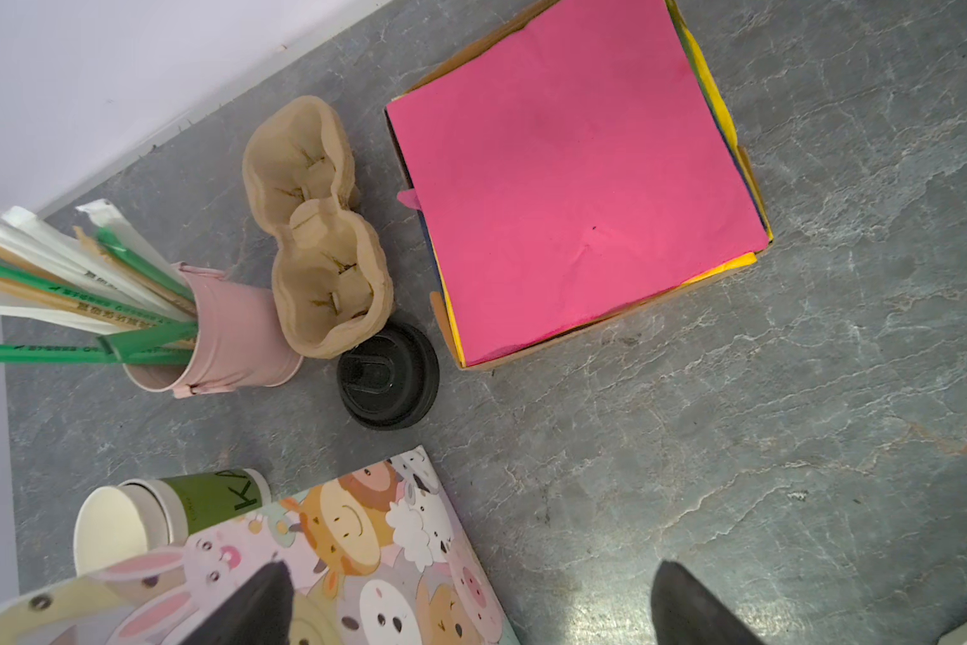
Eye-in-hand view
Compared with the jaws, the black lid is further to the left in the image.
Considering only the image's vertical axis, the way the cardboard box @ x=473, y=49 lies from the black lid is up.
